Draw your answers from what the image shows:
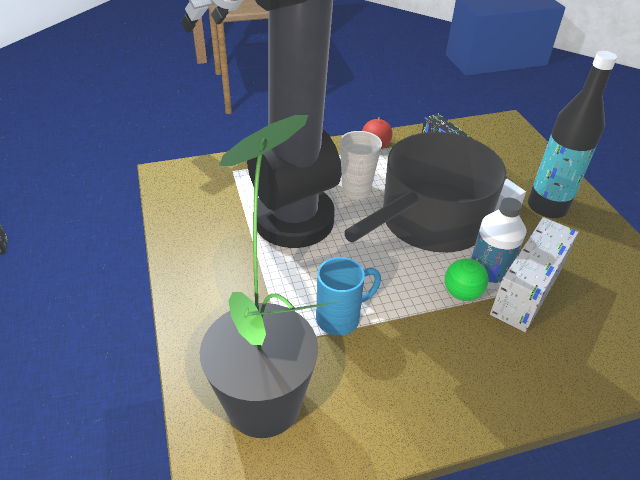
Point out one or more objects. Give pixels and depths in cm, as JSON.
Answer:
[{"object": "bottle", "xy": [572, 143], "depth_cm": 95.7}, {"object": "cup", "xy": [358, 164], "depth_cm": 102.0}]

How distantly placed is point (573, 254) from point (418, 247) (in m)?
0.269

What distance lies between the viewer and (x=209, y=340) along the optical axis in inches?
27.35

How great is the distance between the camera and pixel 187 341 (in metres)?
0.846

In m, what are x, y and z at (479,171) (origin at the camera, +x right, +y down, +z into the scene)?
(0.293, -0.126, 1.058)

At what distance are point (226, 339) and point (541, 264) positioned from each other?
479mm

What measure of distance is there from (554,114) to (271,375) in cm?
248.6

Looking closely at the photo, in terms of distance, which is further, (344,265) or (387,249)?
(387,249)

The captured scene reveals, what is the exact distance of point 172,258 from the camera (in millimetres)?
967

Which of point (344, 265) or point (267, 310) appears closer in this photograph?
point (267, 310)

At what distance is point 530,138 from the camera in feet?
4.116

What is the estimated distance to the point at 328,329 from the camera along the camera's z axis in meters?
0.854

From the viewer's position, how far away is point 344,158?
1027 millimetres

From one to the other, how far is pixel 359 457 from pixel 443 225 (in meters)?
0.401

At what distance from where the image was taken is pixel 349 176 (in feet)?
3.441

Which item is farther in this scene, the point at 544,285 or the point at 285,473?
the point at 544,285

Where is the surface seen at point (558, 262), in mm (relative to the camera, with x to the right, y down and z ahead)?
(357, 34, 863)

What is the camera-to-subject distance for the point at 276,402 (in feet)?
2.142
